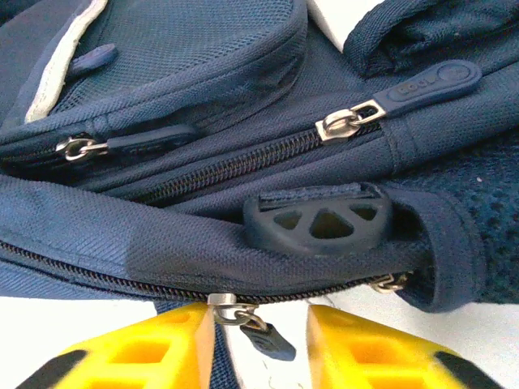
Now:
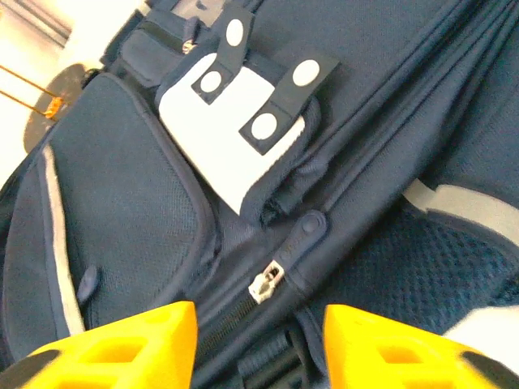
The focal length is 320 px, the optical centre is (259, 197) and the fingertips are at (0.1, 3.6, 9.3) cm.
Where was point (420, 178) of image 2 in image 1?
out of view
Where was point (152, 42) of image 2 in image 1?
out of view
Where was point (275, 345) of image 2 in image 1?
[337, 188]
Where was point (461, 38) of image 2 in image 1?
out of view
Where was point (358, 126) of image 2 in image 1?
out of view
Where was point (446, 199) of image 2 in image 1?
out of view
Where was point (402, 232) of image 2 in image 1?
out of view
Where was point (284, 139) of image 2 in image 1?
out of view
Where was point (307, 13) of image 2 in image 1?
out of view
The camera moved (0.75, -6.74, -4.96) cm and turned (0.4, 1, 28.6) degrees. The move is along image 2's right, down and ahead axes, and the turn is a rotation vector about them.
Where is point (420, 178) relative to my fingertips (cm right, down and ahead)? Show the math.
Same point in image 1: out of view, so can't triangulate
Depth ≈ 13.2 cm
Right of the camera = (x - centre x) * depth / focal length = (420 - 259) * 13.2 / 320 = 6.6 cm
Down from the camera = (y - centre y) * depth / focal length = (178 - 197) * 13.2 / 320 = -0.8 cm
From the fingertips = (right, down, depth) - fingertips = (6.6, -0.8, 13.2) - (0.1, 3.6, 9.3) = (6.5, -4.4, 3.9) cm
If I closed now, would that point be between the fingertips? no
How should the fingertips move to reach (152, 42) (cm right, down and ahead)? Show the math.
Same point in image 1: out of view, so can't triangulate
Depth ≈ 26.4 cm
Right of the camera = (x - centre x) * depth / focal length = (152 - 259) * 26.4 / 320 = -8.8 cm
Down from the camera = (y - centre y) * depth / focal length = (42 - 197) * 26.4 / 320 = -12.8 cm
From the fingertips = (right, down, depth) - fingertips = (-8.8, -12.8, 26.4) - (0.1, 3.6, 9.3) = (-8.9, -16.4, 17.1) cm
If I closed now, would that point be between the fingertips? no
